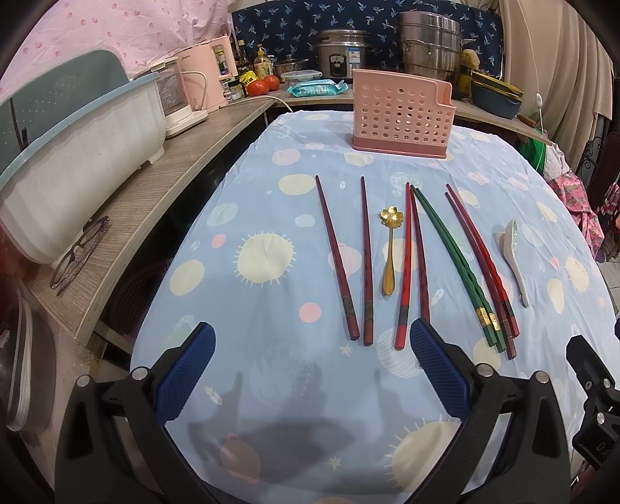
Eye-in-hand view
In this image, the depth of the spot at (345,109) is roughly 0.647m.
The spot at (189,247) lies at roughly 0.265m from the camera.
The picture puts the spot at (209,109) at a depth of 0.586m.
